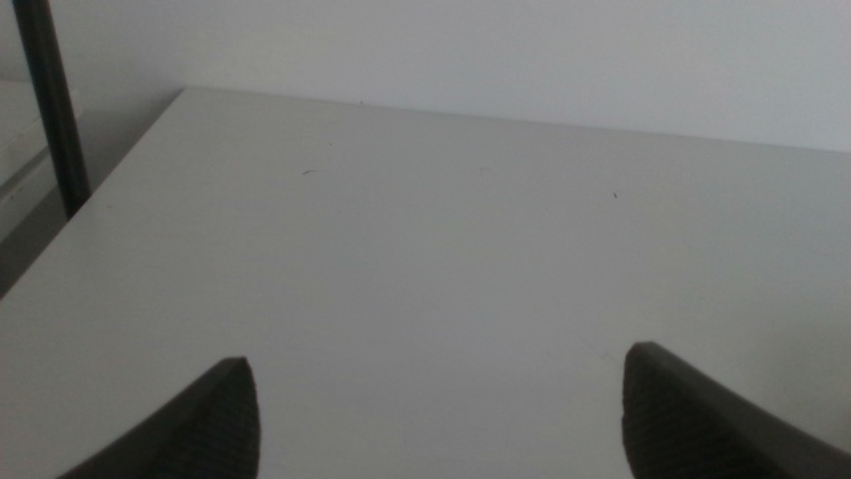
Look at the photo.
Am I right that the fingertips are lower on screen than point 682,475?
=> No.
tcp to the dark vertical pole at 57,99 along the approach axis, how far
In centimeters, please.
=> 30.2 centimeters ahead.
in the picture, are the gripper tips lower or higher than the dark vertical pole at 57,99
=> The gripper tips are lower in the picture.
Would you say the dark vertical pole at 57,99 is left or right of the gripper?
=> The dark vertical pole at 57,99? left.
